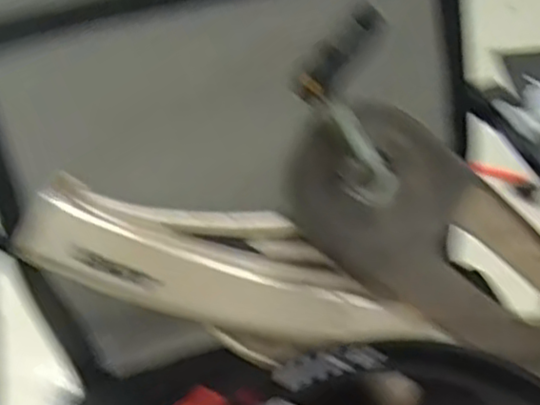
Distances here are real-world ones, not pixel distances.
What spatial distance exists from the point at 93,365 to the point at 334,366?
325 mm

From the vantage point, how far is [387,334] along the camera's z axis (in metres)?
0.586

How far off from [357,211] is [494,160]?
7.16 inches

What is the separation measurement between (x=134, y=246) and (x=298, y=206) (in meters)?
0.139

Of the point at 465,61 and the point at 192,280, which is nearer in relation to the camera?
the point at 192,280

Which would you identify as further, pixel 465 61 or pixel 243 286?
pixel 465 61

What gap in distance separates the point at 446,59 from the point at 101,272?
36.3cm

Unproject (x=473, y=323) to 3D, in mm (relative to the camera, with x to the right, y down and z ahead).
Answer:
(168, 100, 583)

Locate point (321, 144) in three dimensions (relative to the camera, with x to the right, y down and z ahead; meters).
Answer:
(0.042, -0.048, 0.587)

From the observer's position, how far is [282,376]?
53.0 centimetres

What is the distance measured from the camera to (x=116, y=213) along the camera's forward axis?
2.010ft

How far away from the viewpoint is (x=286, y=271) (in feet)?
1.988

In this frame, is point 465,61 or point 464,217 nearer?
point 464,217

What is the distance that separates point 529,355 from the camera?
1.919ft

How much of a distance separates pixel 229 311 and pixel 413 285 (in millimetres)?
155

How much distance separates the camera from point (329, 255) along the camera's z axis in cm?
60.7

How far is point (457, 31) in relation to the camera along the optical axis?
2.151 feet

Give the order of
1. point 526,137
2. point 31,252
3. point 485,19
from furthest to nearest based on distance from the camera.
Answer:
point 485,19
point 526,137
point 31,252

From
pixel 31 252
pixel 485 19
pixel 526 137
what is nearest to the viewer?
pixel 31 252

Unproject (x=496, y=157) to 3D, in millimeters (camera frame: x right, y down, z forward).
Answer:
(224, -44, 695)

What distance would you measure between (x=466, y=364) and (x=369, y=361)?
0.074 meters

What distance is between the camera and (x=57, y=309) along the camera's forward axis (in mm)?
699

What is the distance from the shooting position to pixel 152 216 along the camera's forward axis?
2.017 ft
